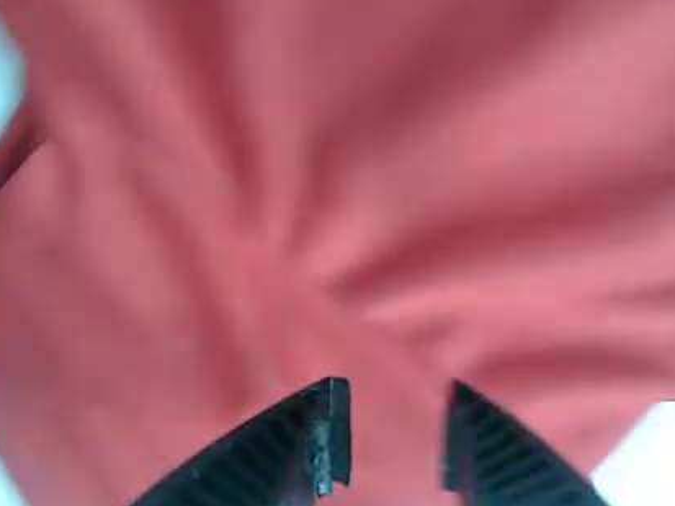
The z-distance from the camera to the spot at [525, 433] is 4.4 inches.
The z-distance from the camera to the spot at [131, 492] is 7.1 inches.
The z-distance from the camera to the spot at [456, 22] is 6.2 inches.
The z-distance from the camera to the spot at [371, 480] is 7.1 inches.
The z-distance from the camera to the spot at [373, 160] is 6.4 inches.
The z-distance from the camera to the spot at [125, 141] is 6.4 inches.
